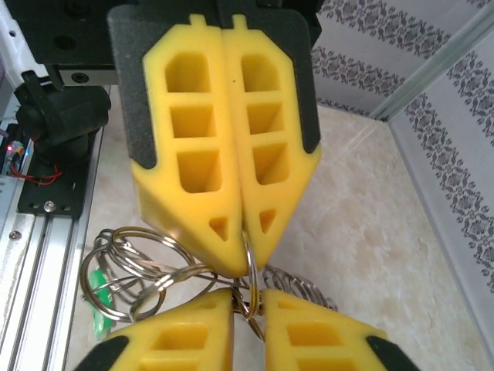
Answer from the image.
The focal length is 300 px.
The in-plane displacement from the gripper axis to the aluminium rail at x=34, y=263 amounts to 9.9 inches left and 6.4 inches down.
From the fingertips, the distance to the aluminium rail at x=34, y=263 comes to 14.5 inches.
